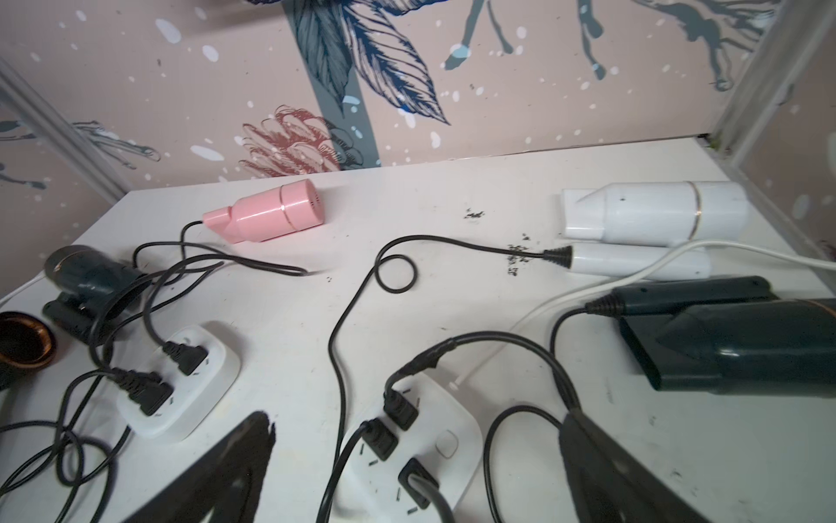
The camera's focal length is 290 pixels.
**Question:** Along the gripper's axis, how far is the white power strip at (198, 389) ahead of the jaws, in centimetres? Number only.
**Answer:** 14

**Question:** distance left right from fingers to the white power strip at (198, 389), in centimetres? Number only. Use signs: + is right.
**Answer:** -22

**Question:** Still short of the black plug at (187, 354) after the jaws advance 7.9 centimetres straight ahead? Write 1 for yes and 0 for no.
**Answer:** 1

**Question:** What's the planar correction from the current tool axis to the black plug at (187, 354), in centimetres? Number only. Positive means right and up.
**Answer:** [-24, -13]

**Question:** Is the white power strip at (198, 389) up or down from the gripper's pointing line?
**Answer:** down

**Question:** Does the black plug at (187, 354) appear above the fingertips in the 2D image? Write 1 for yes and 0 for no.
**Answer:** 1

